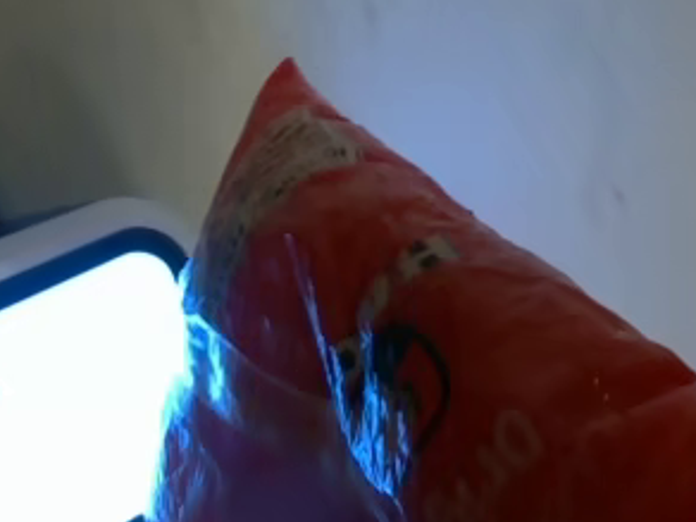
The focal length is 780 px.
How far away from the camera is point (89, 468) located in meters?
0.198

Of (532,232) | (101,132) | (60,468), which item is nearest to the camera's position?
(60,468)

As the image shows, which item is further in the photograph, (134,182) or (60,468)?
(134,182)

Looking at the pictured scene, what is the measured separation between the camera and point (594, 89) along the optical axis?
195mm

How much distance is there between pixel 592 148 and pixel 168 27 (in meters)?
0.123

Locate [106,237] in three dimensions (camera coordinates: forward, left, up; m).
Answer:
(0.203, 0.058, 0.005)

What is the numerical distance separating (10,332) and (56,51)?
99 mm

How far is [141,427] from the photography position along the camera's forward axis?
0.208 m

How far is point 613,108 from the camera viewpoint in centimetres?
19.5

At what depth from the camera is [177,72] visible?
236mm

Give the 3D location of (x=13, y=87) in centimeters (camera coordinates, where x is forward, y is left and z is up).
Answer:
(25.9, 10.0, 5.2)

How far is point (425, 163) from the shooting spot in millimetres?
221

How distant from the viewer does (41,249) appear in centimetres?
19.2

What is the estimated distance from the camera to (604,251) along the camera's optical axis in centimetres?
21.2

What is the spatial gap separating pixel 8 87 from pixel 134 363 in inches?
4.18

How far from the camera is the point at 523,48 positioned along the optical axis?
0.197 m

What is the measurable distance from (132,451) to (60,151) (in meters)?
0.107

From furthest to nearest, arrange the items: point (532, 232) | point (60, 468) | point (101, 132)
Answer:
point (101, 132) → point (532, 232) → point (60, 468)

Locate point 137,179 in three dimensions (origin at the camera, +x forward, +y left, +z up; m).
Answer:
(0.258, 0.064, 0.025)

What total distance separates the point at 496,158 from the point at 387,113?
33 mm

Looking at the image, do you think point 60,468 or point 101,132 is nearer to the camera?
point 60,468

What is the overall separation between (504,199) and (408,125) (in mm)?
34
